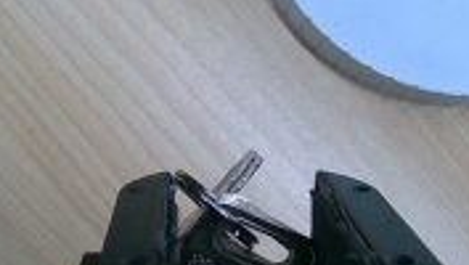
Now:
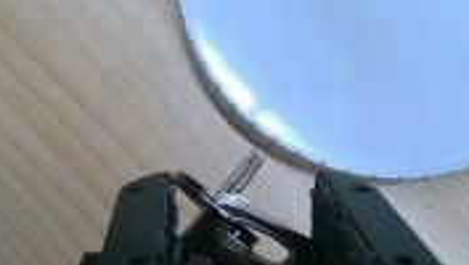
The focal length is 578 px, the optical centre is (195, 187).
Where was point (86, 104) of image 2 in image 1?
[159, 14]
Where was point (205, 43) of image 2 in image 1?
out of view
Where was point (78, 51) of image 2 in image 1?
out of view
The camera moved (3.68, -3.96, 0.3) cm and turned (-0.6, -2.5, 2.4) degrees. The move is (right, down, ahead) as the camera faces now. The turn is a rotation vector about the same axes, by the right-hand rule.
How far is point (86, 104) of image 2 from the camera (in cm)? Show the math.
In image 1: (159, 14)
Lens distortion: small
Without the rotation = (159, 14) rotated by (0.6, 2.5, -2.4) degrees = (177, 9)
Disparity in y = 9 − 104 = -95 px
Pixels from centre = 9 − 187 = -178 px
Depth = (focal length × move down − pixels from centre × move ahead) / disparity = (578 × (-3.96) − (-178) × 0.3) / (-95) = (-2288.88 − (-53.4)) / (-95) = -2235.48 / (-95) = 23.5 cm
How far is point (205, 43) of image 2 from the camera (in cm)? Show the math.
In image 1: out of view, so can't triangulate
Depth ≈ 22.3 cm
